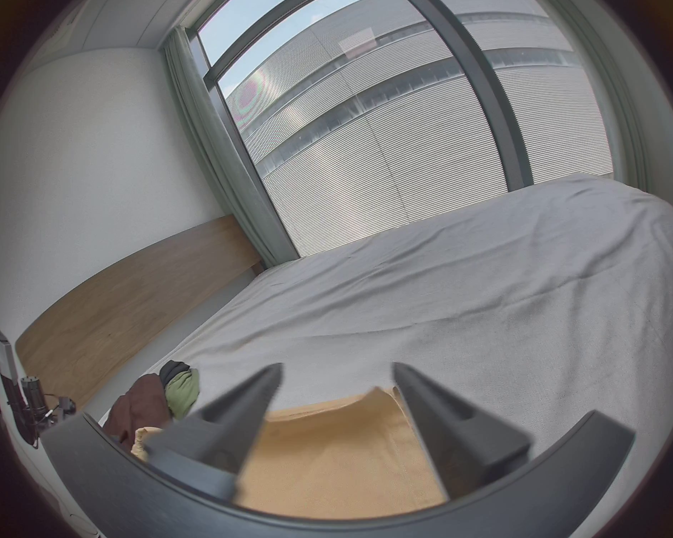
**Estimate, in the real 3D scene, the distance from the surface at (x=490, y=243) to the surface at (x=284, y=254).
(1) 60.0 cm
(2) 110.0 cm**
(2)

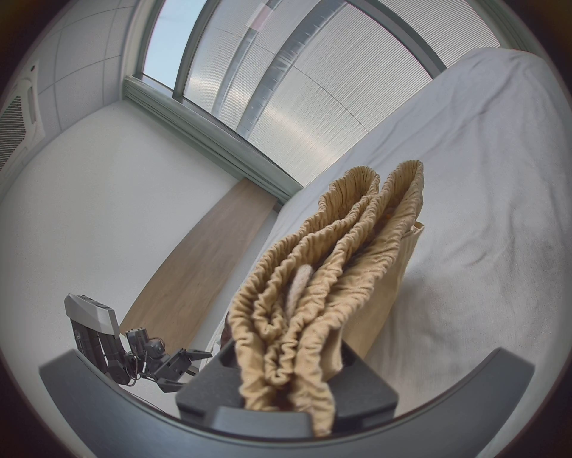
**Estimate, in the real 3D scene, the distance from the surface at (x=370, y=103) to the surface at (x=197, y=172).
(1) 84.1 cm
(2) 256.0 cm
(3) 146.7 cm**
(3)

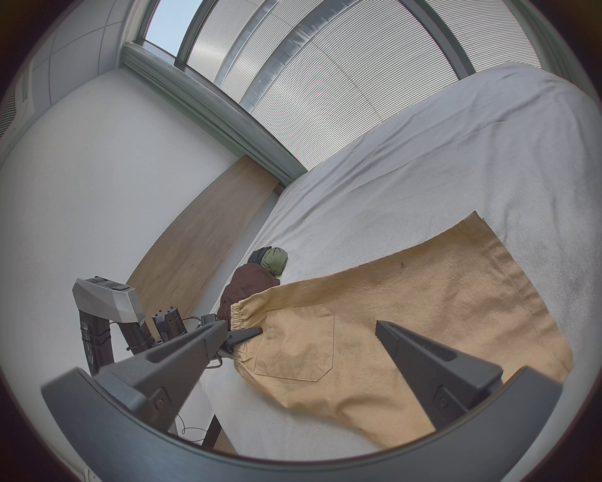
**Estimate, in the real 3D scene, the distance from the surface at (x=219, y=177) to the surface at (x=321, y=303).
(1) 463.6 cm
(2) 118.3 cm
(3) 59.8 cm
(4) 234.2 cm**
(2)

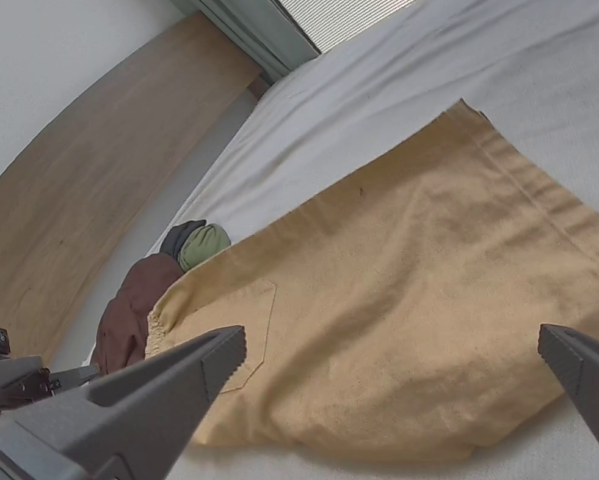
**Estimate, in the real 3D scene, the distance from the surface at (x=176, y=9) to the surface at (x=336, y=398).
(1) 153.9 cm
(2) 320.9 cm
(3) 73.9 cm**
(1)

